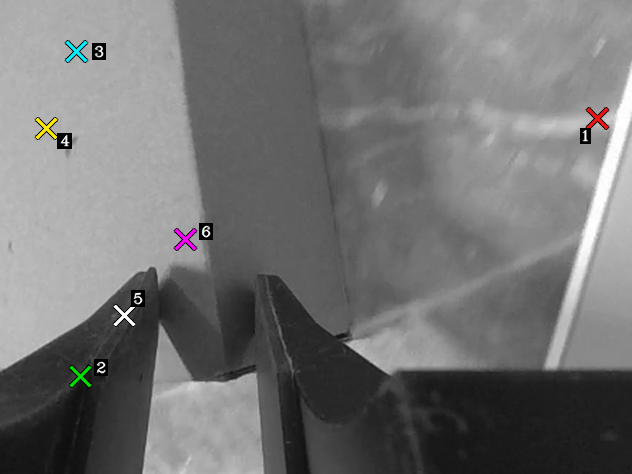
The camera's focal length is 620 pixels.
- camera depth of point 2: 0.080 m.
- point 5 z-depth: 0.107 m.
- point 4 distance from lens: 0.170 m.
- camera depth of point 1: 0.155 m.
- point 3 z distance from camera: 0.162 m.
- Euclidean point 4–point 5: 0.090 m.
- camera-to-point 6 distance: 0.143 m.
